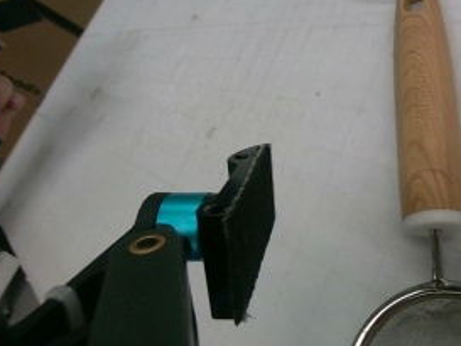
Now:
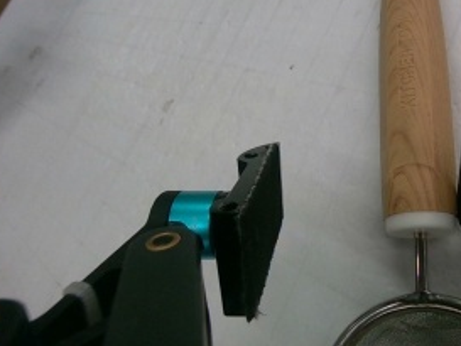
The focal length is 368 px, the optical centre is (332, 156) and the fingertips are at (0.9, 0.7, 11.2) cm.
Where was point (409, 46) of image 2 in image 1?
[421, 69]
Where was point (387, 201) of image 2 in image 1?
[405, 202]
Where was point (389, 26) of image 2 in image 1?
[403, 52]
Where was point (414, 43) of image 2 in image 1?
[425, 65]
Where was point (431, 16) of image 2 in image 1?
[438, 42]
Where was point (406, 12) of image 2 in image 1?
[417, 40]
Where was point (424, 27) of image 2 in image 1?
[434, 52]
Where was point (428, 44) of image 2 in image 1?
[437, 66]
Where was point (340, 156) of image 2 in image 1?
[362, 168]
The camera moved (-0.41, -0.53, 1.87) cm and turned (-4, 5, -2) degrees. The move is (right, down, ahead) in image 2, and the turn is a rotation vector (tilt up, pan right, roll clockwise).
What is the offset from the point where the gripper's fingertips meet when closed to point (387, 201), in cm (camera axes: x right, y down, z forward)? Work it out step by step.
Match in image 1: (405, 202)
Lens distortion: small
Without the rotation = (405, 202) rotated by (4, -5, 2) degrees = (371, 178)
Disparity in y = 178 - 201 = -23 px
Pixels from centre = 178 - 156 = 22 px
Depth = (focal length * move down - pixels from centre * move ahead) / disparity = (368 * (-0.53) - 22 * 1.87) / (-23) = (-195.04 - 41.14) / (-23) = -236.18 / (-23) = 10.3 cm
Right of the camera = (x - centre x) * depth / focal length = (387 - 332) * 10.3 / 368 = 1.5 cm
Down from the camera = (y - centre y) * depth / focal length = (201 - 156) * 10.3 / 368 = 1.3 cm
Offset = (right, down, depth) - fingertips = (1.5, 1.3, 10.3) - (0.9, 0.7, 11.2) = (0.6, 0.6, -0.9) cm
Would closing now pinch that exact spot? yes
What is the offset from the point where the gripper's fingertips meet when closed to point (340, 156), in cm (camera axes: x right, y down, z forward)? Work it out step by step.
Match in image 1: (362, 168)
Lens distortion: small
Without the rotation = (362, 168) rotated by (4, -5, 2) degrees = (330, 143)
Disparity in y = 143 - 156 = -13 px
Pixels from centre = 143 - 156 = -13 px
Depth = (focal length * move down - pixels from centre * move ahead) / disparity = (368 * (-0.53) - (-13) * 1.87) / (-13) = (-195.04 - (-24.31)) / (-13) = -170.73 / (-13) = 13.1 cm
Right of the camera = (x - centre x) * depth / focal length = (340 - 332) * 13.1 / 368 = 0.3 cm
Down from the camera = (y - centre y) * depth / focal length = (156 - 156) * 13.1 / 368 = 0.0 cm
Offset = (right, down, depth) - fingertips = (0.3, 0.0, 13.1) - (0.9, 0.7, 11.2) = (-0.6, -0.7, 1.9) cm
Would closing now pinch that exact spot? no
